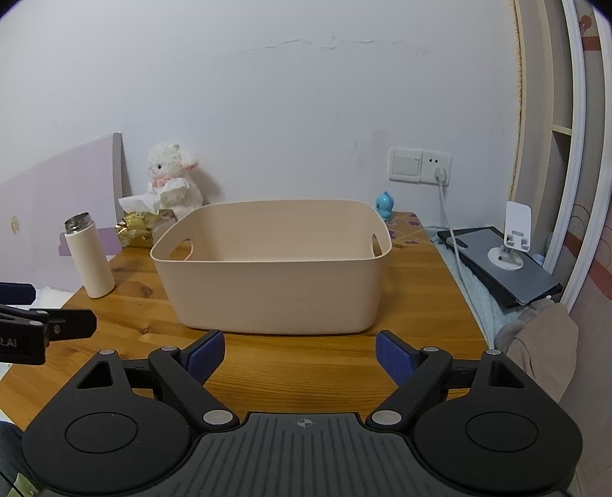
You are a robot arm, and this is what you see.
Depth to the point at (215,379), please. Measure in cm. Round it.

Approximately 30 cm

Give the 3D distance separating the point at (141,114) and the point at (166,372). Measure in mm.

Approximately 870 mm

